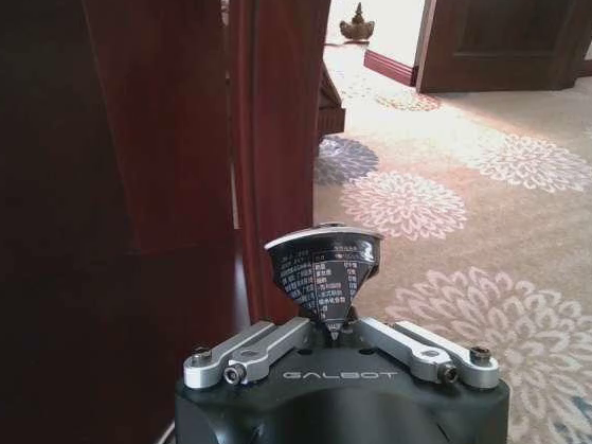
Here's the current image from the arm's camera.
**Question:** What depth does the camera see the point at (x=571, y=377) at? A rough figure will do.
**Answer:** 66 centimeters

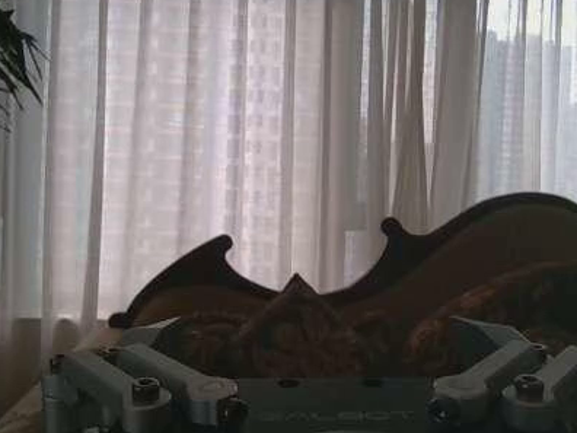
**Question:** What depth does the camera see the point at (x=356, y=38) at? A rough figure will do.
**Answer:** 244 centimeters

